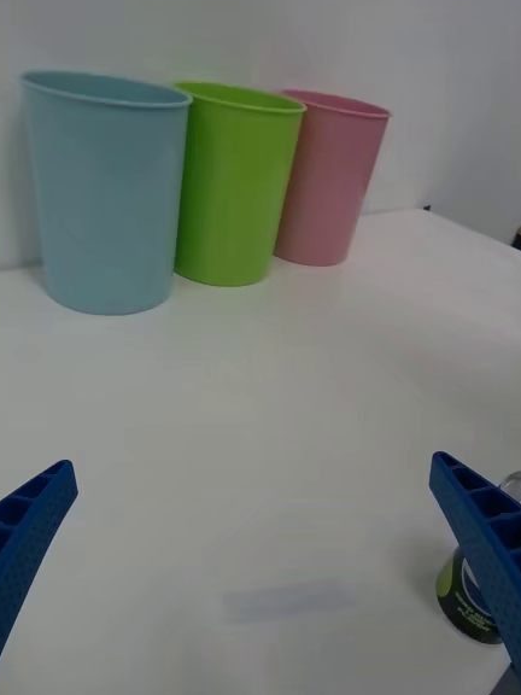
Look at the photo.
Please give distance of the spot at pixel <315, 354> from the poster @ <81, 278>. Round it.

I can't see the poster here.

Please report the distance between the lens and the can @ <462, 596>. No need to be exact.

294 mm

